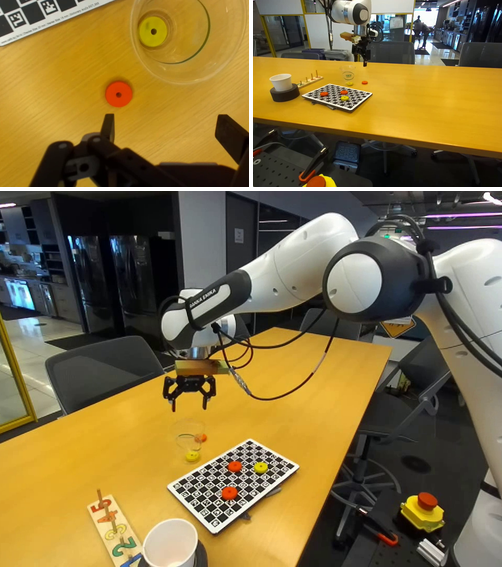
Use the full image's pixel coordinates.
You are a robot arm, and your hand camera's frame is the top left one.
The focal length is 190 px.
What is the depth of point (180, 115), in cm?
29.2
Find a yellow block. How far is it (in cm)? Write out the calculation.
Location: (157, 36)
Opposite edges: (151, 16), (154, 47)
Span in the image = sqrt((154 - 151)^2 + (47 - 16)^2) = 31 px
True span ≈ 3.8 cm
Depth = focal length * true span / span in the image = 190 * 3.8 / 31 = 23.3 cm
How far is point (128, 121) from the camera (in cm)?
28.3
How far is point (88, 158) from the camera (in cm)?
11.1
